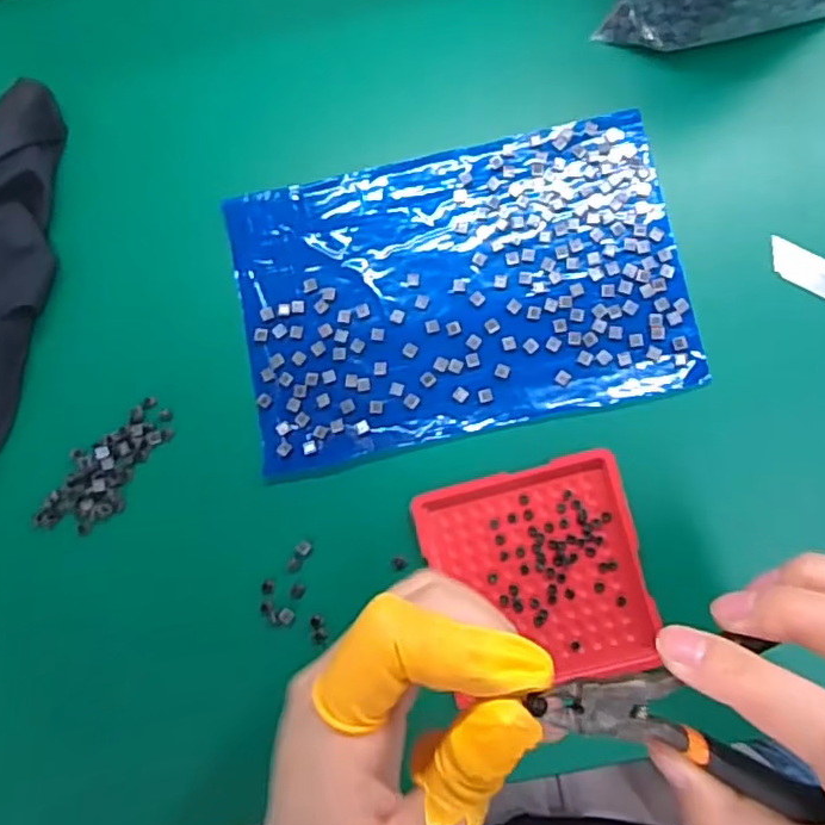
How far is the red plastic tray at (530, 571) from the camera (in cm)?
33.4
